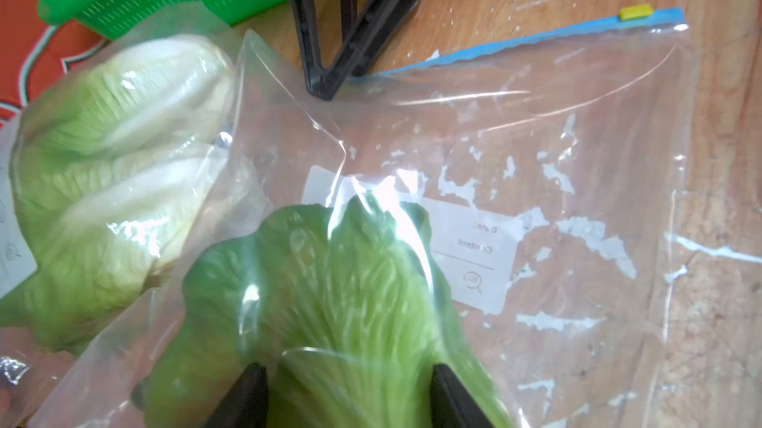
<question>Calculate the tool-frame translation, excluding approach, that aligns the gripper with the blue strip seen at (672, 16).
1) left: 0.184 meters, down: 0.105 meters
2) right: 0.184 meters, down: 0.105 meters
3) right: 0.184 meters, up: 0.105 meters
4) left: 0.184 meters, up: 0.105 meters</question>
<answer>3</answer>
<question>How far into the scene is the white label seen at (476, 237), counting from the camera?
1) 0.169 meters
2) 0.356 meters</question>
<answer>1</answer>
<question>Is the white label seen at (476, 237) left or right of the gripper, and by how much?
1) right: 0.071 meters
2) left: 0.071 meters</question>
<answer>1</answer>
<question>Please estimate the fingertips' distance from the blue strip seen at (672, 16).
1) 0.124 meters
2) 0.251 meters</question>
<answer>2</answer>
